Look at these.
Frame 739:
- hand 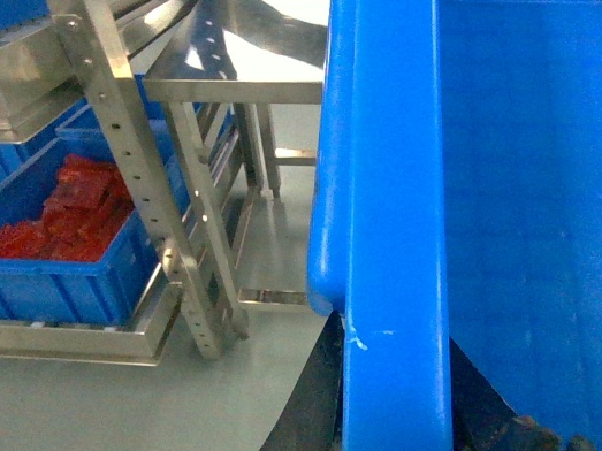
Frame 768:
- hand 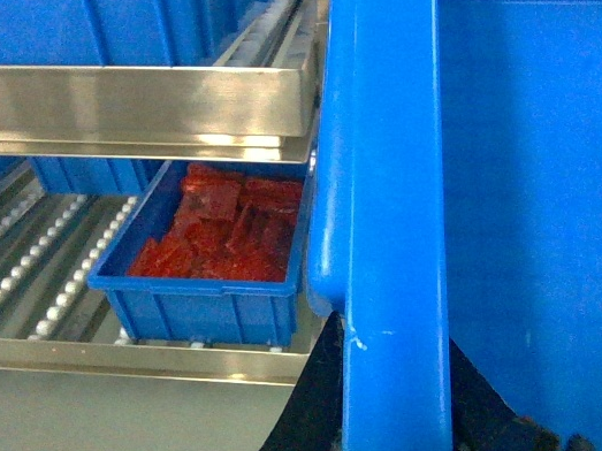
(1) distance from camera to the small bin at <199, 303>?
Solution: Close to 32.6 in.
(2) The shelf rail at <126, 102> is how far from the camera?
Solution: About 18.5 in.
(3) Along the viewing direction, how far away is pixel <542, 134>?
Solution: 9.6 in or so.
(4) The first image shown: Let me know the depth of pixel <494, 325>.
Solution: Around 8.4 in.
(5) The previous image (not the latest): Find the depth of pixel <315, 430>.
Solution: It's 2.6 in away.
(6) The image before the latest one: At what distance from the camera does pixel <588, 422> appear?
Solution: Looks like 7.8 in.
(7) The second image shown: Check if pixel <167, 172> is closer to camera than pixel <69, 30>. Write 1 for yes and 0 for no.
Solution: 0
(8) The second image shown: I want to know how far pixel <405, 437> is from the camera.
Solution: Estimated at 2.5 in.
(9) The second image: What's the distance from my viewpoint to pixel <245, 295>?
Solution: Roughly 31.6 in.
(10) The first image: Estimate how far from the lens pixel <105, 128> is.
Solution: About 28.4 in.
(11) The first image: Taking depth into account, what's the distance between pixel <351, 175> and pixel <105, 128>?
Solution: Somewhere around 28.7 in.
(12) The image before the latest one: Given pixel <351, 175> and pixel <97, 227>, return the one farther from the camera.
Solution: Pixel <97, 227> is further.
